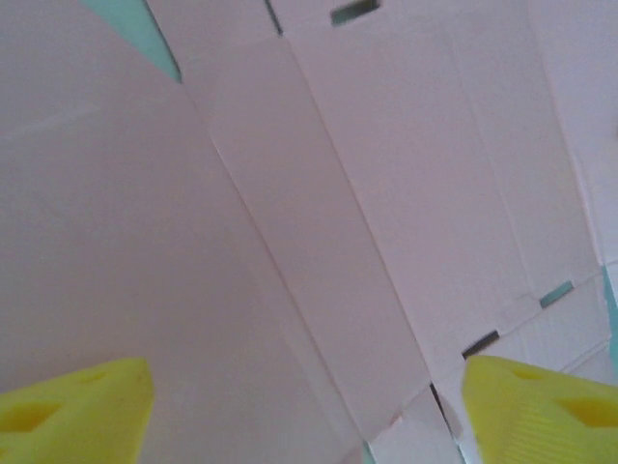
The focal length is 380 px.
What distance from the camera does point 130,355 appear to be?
107mm

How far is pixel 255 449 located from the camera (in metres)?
0.13

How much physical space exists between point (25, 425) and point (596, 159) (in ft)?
0.78

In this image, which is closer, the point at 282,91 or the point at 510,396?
the point at 510,396

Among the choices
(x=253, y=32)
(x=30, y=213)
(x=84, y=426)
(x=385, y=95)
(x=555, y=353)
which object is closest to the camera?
(x=84, y=426)

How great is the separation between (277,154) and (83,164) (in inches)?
2.29

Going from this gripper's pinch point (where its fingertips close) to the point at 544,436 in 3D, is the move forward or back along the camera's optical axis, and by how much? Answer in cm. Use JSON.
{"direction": "back", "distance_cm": 2.9}

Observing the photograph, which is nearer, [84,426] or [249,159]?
[84,426]

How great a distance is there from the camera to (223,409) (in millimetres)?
121

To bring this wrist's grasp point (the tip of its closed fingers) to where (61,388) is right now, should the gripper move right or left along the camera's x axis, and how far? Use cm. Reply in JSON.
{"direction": "left", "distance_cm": 4.9}

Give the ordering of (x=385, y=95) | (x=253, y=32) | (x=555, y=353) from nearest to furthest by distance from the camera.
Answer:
(x=253, y=32) → (x=385, y=95) → (x=555, y=353)

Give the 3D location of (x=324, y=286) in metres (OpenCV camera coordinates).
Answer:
(0.008, 0.020, 0.139)

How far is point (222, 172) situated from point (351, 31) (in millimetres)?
72

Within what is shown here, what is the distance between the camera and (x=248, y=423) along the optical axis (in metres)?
0.13

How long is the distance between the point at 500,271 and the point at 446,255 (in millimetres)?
30

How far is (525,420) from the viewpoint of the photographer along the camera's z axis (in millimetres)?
69

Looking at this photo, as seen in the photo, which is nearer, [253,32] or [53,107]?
[53,107]

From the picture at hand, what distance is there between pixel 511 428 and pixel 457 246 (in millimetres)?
90

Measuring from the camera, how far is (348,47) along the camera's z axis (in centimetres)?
13.8

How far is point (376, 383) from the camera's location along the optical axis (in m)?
0.15

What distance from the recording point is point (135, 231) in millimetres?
107

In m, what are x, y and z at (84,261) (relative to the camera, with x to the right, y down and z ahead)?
(-0.059, 0.008, 0.101)

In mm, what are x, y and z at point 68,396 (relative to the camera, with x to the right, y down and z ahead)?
(-44, 31, 70)

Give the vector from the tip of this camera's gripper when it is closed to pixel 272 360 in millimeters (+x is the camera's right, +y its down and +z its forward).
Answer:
(-11, 8, 37)

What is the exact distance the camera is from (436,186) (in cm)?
15.5

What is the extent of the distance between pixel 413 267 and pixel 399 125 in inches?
2.21

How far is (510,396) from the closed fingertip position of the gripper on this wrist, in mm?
44
